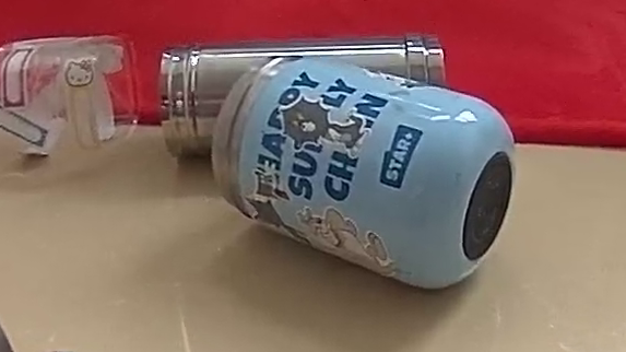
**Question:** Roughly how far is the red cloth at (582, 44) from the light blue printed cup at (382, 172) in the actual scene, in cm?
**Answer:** It comes to 31.4 cm.

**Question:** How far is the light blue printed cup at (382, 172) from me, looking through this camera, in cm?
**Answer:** It's 31.7 cm away.

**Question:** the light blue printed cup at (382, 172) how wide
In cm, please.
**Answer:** Somewhere near 7.8 cm.

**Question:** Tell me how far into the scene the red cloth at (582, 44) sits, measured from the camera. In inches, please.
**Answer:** 22.6 in or so.

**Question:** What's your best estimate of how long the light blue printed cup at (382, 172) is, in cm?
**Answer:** Looks like 13.2 cm.

